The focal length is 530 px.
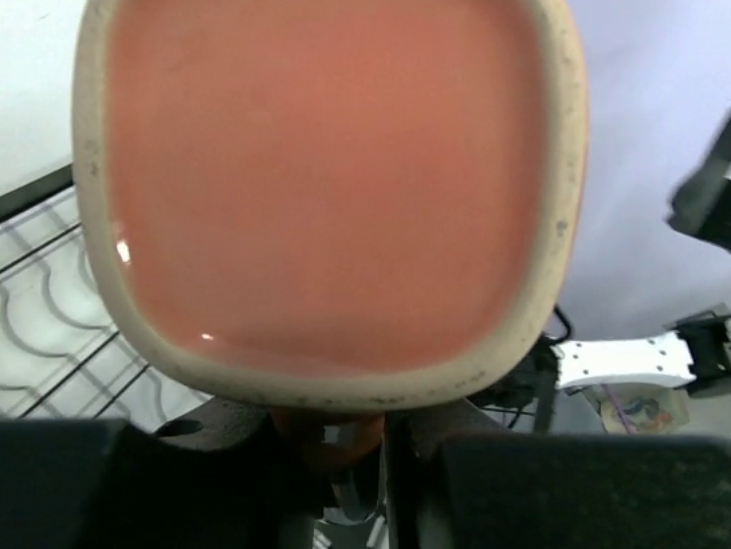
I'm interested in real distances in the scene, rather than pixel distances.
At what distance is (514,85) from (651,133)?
0.799m

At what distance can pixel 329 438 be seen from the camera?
0.294 feet

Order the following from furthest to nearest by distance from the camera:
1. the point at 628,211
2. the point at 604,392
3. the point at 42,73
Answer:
the point at 604,392 → the point at 628,211 → the point at 42,73

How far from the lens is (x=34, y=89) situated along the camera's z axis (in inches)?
19.60

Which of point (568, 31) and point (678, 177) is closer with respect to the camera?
point (568, 31)

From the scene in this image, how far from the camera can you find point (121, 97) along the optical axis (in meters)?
0.066

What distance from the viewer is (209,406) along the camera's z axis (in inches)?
3.27

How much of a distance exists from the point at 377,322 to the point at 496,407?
67.1 cm

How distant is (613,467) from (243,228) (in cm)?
5.0

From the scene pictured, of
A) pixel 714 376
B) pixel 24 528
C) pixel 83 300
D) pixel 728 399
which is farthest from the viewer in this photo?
pixel 728 399

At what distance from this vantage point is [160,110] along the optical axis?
0.067 metres

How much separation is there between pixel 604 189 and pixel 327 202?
2.765 feet

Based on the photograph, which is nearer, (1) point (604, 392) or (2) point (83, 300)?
(2) point (83, 300)

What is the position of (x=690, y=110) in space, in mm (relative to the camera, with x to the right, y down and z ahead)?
(445, -224, 701)

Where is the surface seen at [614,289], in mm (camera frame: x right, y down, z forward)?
(431, 25, 895)

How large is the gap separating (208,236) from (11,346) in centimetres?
40.2

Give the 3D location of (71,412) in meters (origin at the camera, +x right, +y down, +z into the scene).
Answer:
(-0.221, 0.104, 0.398)

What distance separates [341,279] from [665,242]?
0.891m

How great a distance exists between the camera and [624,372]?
0.656 m

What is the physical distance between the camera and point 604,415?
1.058 meters

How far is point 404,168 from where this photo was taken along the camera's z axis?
0.210 ft

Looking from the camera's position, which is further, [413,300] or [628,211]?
[628,211]

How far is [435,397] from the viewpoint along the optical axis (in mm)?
68
